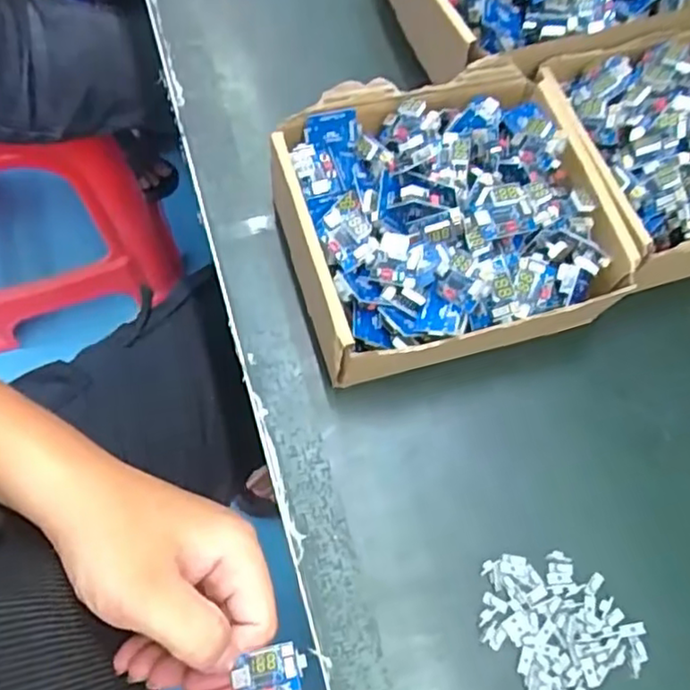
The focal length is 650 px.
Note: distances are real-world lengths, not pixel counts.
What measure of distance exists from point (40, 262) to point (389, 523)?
4.422ft

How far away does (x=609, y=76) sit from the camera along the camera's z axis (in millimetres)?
375

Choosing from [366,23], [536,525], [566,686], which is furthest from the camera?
[366,23]

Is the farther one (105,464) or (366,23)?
(366,23)

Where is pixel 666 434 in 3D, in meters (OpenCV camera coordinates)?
(0.177, 0.049, 0.360)

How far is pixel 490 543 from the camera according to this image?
0.32 meters

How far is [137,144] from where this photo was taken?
3.825 ft

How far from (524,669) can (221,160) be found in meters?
0.33

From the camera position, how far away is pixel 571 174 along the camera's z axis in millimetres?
367

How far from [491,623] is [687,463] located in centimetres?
14.2

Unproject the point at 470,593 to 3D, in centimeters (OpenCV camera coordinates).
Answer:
(6.0, 11.9, 31.4)

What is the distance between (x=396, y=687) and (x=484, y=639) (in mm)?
47

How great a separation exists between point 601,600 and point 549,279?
0.16m

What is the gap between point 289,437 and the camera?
340 mm

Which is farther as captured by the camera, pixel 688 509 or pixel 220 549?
pixel 688 509

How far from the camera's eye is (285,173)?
0.35 m

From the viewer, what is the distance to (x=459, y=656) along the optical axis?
30.4 cm

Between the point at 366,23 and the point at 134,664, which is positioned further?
the point at 366,23

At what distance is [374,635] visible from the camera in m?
0.31

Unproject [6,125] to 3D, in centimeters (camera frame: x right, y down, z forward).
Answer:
(-39.8, -25.8, 77.0)

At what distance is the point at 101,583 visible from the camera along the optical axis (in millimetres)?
283

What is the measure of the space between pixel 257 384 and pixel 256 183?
0.429 ft

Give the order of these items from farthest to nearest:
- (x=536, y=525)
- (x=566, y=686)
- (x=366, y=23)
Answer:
(x=366, y=23) → (x=536, y=525) → (x=566, y=686)
